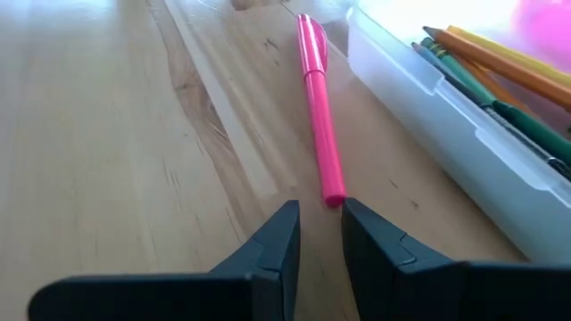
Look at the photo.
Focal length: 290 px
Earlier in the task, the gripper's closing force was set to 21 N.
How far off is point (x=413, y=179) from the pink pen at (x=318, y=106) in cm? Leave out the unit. 4.7
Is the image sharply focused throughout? No, the image is somewhat soft and blurry.
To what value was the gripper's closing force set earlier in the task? The gripper's closing force was set to 21 N.
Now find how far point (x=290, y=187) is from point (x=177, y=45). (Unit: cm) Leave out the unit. 10.6
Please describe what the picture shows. A pink pen lies on a wooden surface in front of a black gripper, beside a translucent plastic container holding pencils and other items.
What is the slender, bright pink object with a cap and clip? A pen
